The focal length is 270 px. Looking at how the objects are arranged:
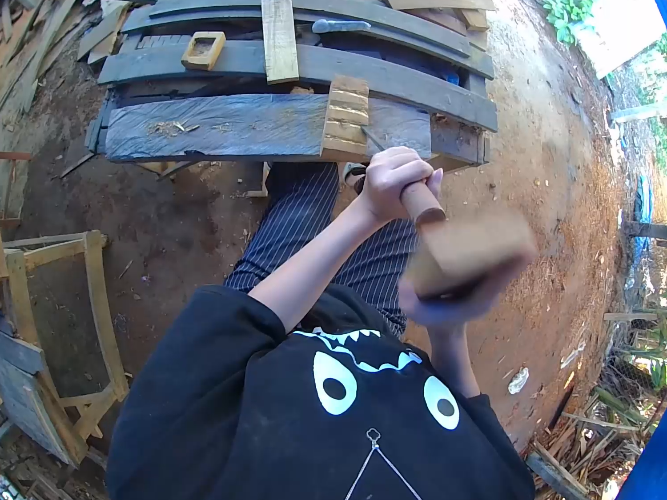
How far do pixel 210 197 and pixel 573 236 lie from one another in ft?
8.087

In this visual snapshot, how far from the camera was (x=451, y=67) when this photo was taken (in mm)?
524

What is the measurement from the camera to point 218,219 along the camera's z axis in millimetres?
1058

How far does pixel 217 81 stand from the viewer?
0.454m

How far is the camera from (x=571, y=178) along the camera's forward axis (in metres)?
1.474

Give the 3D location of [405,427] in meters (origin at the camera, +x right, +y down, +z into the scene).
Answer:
(0.057, 0.144, 0.181)

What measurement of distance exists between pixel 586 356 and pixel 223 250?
138.25 inches

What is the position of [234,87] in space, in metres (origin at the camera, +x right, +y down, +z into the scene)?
(-0.212, -0.345, 0.480)

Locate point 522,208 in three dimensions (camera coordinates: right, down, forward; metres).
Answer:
(1.143, -0.254, 1.356)

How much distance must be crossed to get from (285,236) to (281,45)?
14.43 inches

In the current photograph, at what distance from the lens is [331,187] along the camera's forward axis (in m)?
0.522

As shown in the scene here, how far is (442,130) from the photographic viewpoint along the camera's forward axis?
55.6cm

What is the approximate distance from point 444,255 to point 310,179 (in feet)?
1.288

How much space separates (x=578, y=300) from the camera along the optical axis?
5.447 ft

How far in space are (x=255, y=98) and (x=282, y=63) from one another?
8.2cm

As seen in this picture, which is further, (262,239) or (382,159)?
(262,239)

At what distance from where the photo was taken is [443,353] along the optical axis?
0.285 meters

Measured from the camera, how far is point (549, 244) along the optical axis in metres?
1.461

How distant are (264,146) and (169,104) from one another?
0.226 meters
